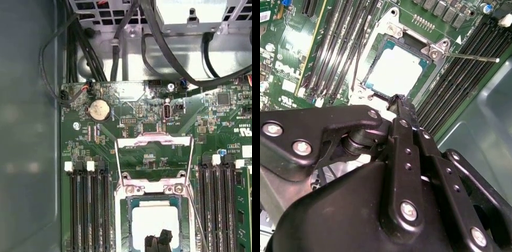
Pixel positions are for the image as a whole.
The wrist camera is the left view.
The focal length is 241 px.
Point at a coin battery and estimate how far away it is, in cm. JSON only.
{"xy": [98, 109], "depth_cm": 23.5}
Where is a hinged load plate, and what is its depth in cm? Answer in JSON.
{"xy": [153, 140], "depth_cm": 23.4}
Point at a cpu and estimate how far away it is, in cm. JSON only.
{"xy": [156, 220], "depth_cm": 22.5}
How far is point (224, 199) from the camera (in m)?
0.230
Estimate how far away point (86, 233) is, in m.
0.229
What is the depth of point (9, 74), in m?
0.158
